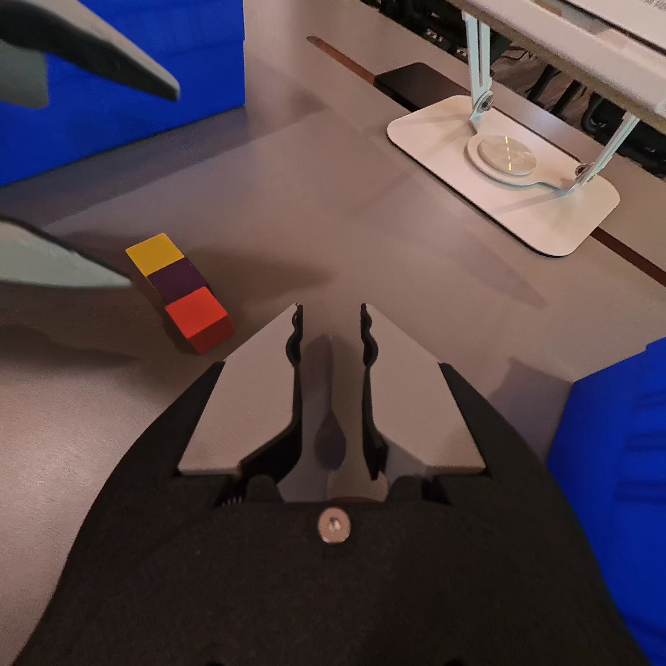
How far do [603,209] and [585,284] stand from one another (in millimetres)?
111

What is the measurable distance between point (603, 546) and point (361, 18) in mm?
656

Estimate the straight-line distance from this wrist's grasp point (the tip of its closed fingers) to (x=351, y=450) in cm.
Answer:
8.3

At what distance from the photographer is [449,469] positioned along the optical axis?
0.06m

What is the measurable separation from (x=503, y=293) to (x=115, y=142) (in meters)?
0.34

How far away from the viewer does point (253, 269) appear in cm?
20.6

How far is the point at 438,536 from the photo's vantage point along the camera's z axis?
0.159 feet

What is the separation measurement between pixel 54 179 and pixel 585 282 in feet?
1.46

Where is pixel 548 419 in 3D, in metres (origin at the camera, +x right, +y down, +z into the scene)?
(0.141, 0.057, 0.183)

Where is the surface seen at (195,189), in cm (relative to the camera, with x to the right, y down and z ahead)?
(-11.5, -11.9, 23.3)

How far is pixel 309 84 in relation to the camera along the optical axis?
328mm

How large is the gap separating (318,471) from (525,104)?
513 millimetres

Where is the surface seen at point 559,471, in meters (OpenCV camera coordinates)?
(0.124, 0.076, 0.153)

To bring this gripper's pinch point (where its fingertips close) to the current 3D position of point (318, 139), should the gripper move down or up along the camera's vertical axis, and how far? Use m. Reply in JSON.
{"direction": "up", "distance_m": 0.182}

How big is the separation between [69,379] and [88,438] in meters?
0.04

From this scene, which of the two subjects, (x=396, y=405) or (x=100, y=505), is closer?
(x=100, y=505)

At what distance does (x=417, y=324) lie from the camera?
0.20m

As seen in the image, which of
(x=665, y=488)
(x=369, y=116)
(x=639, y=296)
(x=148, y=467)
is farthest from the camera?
(x=369, y=116)

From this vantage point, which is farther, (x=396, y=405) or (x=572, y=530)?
(x=396, y=405)

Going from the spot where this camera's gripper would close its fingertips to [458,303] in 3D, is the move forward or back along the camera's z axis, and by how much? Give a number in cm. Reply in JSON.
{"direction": "forward", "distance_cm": 6.3}

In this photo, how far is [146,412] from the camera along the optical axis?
0.509 feet

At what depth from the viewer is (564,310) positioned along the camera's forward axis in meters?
0.23

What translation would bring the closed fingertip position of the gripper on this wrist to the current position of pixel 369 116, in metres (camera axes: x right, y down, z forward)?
(0.042, -0.230, 0.163)

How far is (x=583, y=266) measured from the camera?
25.1 cm

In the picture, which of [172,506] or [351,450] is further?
[351,450]

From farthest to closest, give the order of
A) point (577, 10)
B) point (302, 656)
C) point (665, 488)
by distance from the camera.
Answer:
point (577, 10)
point (665, 488)
point (302, 656)

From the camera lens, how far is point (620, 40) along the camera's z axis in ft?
0.47
